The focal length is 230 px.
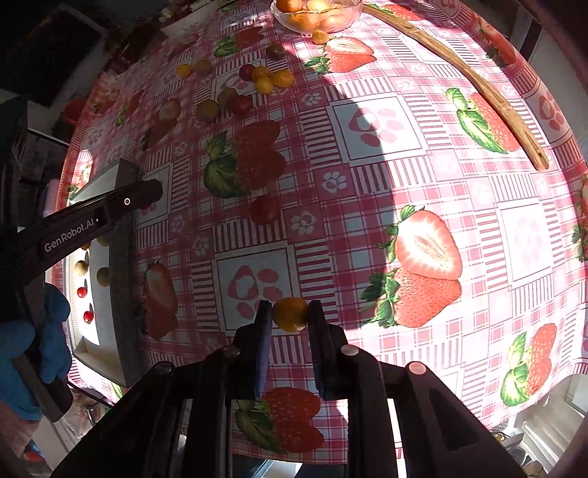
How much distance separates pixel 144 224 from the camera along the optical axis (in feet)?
0.740

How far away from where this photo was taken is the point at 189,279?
198mm

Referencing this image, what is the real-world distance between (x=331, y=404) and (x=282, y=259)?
12.5cm

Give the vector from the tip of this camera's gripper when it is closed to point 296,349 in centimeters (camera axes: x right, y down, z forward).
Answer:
(0.5, 3.9, 3.4)

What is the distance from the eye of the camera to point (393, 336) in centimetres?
14.3

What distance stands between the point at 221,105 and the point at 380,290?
232 mm

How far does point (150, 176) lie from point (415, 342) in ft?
1.058

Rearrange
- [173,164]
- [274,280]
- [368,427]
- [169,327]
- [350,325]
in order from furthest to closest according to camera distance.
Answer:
[173,164] → [169,327] → [274,280] → [350,325] → [368,427]

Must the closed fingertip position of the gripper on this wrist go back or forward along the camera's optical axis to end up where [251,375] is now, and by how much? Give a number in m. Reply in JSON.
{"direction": "back", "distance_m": 0.065}

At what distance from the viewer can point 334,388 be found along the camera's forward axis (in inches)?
2.38

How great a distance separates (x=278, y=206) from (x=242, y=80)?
7.00 inches

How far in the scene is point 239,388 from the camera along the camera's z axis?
0.200ft

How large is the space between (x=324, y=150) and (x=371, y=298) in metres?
0.122

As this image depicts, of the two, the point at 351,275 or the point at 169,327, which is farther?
the point at 169,327

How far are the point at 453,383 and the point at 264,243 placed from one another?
19.7cm

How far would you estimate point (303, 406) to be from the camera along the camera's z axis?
0.155 metres

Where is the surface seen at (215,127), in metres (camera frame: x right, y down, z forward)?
(-0.078, -0.133, 0.210)

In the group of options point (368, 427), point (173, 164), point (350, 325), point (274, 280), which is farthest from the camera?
point (173, 164)

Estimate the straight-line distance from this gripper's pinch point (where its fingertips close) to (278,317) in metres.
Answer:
0.016

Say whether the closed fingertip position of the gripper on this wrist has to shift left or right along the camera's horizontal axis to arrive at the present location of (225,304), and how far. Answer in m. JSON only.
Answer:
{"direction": "left", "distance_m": 0.055}

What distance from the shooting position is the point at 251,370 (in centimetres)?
6.6

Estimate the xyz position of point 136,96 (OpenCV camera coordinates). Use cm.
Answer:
(-30.1, -30.5, 29.3)

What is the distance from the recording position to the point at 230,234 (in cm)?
18.9

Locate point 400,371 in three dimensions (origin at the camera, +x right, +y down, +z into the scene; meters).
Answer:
(0.038, 0.041, 0.063)

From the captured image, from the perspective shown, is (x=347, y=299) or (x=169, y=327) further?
(x=169, y=327)

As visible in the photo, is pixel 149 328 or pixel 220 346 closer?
pixel 220 346

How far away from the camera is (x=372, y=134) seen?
0.161m
